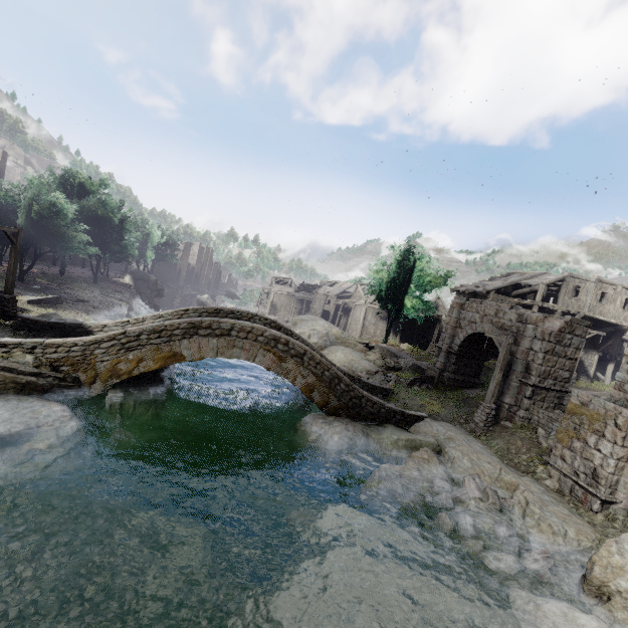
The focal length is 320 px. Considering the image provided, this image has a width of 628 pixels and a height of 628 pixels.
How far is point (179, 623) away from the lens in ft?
21.7

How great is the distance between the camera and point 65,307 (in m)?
24.5

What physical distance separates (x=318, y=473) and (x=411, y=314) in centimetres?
2995

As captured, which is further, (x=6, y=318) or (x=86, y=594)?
(x=6, y=318)

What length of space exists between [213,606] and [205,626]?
0.42 metres

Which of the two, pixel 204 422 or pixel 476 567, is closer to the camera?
pixel 476 567

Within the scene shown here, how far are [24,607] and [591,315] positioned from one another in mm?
34060

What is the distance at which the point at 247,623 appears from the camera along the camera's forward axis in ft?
22.6

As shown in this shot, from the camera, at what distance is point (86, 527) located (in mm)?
8182

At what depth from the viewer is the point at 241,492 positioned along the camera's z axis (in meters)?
10.8

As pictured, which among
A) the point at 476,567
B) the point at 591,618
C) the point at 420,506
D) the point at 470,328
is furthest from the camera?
the point at 470,328

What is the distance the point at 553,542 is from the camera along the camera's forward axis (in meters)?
9.85

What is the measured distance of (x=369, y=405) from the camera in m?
16.1

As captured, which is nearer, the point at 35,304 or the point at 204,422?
the point at 204,422

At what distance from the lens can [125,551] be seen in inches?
309

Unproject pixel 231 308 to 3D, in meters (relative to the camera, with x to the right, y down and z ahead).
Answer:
(-4.45, -0.24, 17.31)

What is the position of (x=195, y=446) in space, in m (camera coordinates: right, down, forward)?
(-4.76, 5.34, 12.88)

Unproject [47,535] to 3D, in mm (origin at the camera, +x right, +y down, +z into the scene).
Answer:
(-6400, 5324, 7693)

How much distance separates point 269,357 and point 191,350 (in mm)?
3326

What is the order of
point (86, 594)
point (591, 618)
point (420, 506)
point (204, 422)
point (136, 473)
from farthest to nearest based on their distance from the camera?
point (204, 422), point (420, 506), point (136, 473), point (591, 618), point (86, 594)

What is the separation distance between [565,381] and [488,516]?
10441mm

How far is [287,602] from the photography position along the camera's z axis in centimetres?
747

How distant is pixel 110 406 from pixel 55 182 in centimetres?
3350
